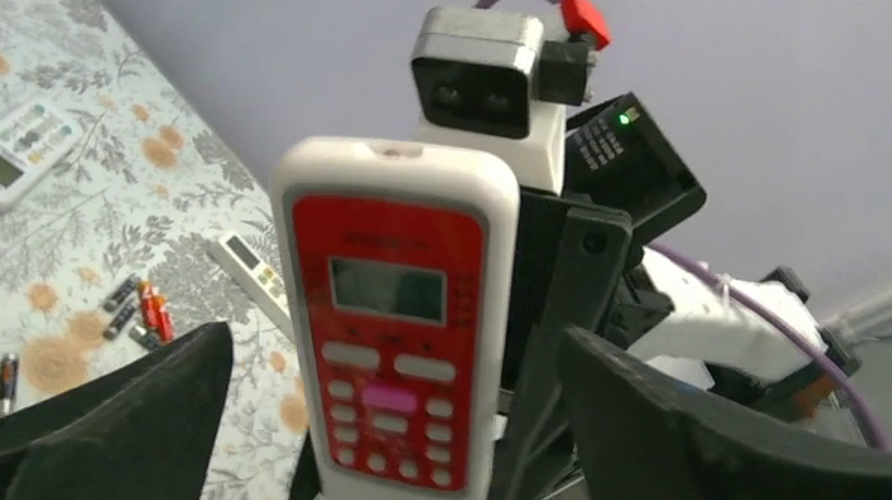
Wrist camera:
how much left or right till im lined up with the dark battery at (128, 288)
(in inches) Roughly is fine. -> left: 9 in
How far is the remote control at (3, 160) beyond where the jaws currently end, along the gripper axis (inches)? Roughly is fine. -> 10 in
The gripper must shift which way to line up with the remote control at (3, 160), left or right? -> left
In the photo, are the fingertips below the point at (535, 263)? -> yes
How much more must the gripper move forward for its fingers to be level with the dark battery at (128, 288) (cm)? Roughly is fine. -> 21 cm
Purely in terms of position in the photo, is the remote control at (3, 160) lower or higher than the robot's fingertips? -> higher
